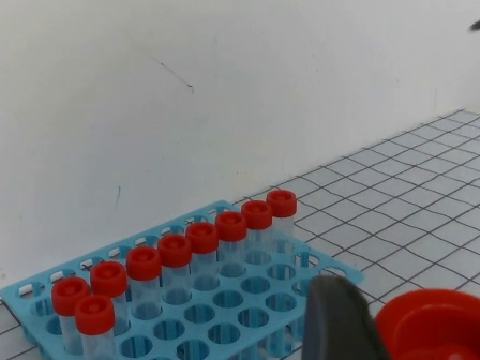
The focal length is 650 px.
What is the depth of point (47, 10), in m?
0.599
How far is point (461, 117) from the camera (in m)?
1.114
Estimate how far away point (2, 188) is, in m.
0.630
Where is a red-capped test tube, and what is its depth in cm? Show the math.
Position in the image: (175, 251)
Opposite edges: (174, 234), (174, 303)
Apparent size = 303 - 234 = 69 px
Real size ~ 5.9 cm
Distance from the camera = focal length * real size / apparent size = 650 * 5.9 / 69 = 55.6 cm
